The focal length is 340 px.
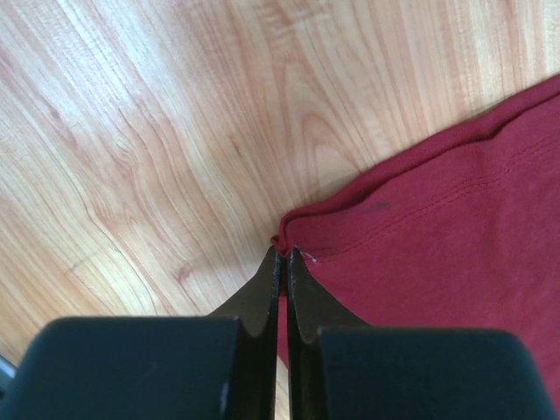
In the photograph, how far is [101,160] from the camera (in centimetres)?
12.3

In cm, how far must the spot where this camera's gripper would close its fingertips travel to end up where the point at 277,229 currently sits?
1.3

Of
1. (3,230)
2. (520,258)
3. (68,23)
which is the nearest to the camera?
(68,23)

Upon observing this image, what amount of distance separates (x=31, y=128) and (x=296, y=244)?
0.106 metres

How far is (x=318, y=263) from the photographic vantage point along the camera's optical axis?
154 millimetres

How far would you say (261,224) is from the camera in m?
0.145

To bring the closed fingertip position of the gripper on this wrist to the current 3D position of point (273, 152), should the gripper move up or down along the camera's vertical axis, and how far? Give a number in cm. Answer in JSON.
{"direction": "up", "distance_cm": 4.4}

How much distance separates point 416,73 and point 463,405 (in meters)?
0.128

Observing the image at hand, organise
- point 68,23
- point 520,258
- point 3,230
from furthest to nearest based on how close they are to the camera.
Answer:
1. point 520,258
2. point 3,230
3. point 68,23

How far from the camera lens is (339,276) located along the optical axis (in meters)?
0.159

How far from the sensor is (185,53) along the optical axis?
0.114 metres

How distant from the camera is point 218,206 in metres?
0.138

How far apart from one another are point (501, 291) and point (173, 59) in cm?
19.6

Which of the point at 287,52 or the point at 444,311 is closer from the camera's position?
the point at 287,52

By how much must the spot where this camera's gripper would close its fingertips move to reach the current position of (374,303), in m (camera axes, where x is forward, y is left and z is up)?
(0.024, -0.046, -0.026)

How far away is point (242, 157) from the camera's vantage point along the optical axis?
0.433 ft

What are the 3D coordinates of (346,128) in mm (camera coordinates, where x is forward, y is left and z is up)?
(134, -24, 33)

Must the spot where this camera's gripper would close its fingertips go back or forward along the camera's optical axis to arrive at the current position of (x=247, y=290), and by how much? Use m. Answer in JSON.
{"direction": "back", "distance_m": 0.052}

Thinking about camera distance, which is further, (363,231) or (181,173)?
(363,231)

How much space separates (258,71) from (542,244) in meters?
0.168

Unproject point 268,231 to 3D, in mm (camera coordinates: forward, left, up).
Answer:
(146, 8, -8)

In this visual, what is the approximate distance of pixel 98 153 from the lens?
12.2cm

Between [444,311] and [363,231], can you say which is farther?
[444,311]

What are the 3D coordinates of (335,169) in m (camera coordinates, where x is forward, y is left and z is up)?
(0.141, -0.020, 0.018)

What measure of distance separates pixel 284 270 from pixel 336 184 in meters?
0.044

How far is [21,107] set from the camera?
11.2 centimetres

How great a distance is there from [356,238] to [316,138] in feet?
0.159
